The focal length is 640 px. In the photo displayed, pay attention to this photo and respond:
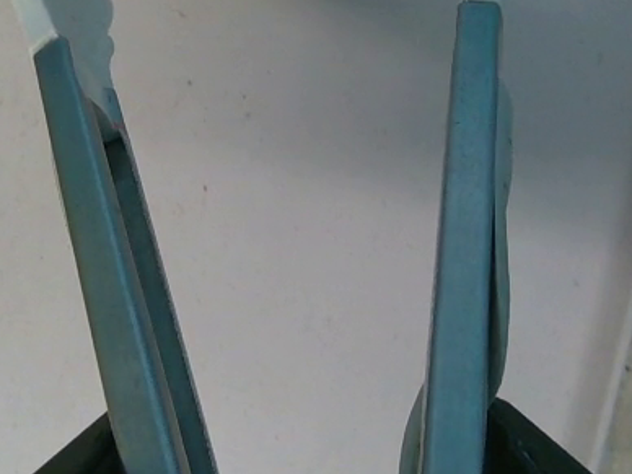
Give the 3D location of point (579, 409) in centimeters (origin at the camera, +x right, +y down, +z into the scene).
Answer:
(7.9, 5.2, 19.5)

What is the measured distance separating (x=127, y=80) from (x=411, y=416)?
5.17 inches

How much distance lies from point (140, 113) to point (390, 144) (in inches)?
3.00

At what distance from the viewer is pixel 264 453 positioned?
19.2cm

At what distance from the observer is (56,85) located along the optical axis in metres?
0.09

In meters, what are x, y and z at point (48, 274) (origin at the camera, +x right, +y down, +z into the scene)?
(-0.081, 0.011, 0.191)

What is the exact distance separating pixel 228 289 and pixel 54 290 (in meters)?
0.05

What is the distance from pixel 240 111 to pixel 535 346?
114 mm

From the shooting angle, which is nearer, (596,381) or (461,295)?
(461,295)

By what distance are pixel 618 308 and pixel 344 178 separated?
0.09 meters

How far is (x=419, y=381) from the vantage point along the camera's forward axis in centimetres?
19.4

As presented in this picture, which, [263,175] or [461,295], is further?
[263,175]

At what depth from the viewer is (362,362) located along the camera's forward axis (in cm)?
19.3

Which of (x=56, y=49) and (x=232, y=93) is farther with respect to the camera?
(x=232, y=93)

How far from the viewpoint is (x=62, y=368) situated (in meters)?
0.19

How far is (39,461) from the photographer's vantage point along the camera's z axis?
0.625 ft

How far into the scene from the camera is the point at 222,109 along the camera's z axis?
192 millimetres

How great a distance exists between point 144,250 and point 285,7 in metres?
0.12

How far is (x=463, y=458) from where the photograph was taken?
0.08 meters

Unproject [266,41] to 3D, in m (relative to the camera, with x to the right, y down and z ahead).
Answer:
(-0.015, -0.060, 0.192)

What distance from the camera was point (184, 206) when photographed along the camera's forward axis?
0.19 metres
